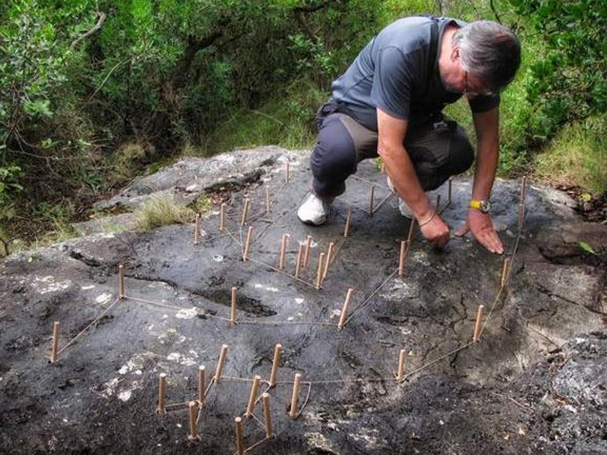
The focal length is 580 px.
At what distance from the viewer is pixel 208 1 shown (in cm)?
573

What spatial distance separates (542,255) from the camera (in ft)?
11.0

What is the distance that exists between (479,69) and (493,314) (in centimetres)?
121

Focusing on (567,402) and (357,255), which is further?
(357,255)

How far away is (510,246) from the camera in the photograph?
3411 mm

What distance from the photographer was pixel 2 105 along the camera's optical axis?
13.3 feet

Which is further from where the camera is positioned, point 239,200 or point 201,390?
point 239,200

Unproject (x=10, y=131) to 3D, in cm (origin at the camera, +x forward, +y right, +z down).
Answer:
(408, -211, -69)

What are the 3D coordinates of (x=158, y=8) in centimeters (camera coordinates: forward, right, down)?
(567, -144, -218)

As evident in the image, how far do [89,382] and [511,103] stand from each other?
13.6 ft

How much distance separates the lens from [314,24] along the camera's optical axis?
21.6 feet

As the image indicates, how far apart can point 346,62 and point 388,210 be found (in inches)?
128

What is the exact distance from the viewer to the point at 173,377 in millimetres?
2448

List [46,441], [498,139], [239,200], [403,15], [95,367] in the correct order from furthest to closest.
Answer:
[403,15]
[239,200]
[498,139]
[95,367]
[46,441]

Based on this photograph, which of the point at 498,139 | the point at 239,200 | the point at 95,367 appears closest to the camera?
the point at 95,367

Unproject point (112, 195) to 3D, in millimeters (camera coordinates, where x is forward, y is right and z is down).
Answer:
(5083, -1708, -287)

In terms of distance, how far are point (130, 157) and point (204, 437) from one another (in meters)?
4.20

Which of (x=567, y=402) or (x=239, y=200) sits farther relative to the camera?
(x=239, y=200)

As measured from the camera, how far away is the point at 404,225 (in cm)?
368

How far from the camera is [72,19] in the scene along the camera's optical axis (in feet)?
16.0

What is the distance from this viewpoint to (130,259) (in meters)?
3.43

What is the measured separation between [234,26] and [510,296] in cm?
470

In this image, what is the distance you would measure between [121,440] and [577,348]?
1981mm
